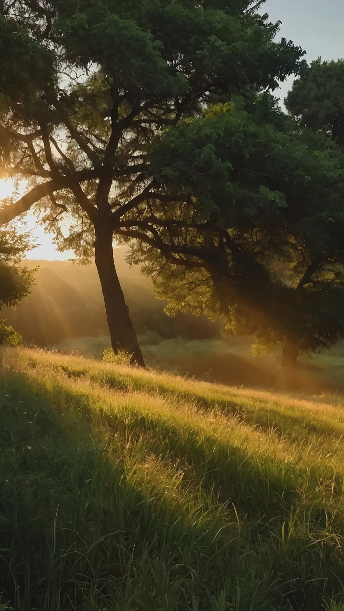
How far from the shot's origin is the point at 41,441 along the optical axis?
395 centimetres

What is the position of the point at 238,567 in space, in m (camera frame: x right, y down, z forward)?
(0.41, 1.64, 2.74)

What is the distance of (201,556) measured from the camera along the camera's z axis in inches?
109

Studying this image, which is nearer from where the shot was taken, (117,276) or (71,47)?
(71,47)

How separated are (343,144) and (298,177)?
32.9ft

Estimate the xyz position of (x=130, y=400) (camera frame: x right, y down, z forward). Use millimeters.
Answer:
(-540, 1231, 5699)

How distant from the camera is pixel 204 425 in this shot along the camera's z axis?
201 inches

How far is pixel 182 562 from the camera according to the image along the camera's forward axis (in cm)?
269

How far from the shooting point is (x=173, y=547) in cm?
282

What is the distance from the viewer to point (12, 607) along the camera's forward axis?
232 centimetres

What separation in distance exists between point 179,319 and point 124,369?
33.0m

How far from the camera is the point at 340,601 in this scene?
261 centimetres

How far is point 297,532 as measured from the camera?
3107 millimetres

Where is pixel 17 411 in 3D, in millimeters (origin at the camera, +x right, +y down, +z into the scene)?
(-1672, 1151, 4754)

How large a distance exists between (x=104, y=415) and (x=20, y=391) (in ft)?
4.05

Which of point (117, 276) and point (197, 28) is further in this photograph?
point (117, 276)

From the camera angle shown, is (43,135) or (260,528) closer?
(260,528)

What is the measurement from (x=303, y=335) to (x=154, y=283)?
8.36 meters

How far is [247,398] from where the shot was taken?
9.53 meters

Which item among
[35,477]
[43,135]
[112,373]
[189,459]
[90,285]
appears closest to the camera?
[35,477]

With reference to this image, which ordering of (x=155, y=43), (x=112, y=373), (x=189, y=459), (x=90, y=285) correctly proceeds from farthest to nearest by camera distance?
(x=90, y=285) → (x=155, y=43) → (x=112, y=373) → (x=189, y=459)

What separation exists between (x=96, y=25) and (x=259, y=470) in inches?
434

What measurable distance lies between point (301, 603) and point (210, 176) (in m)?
10.9
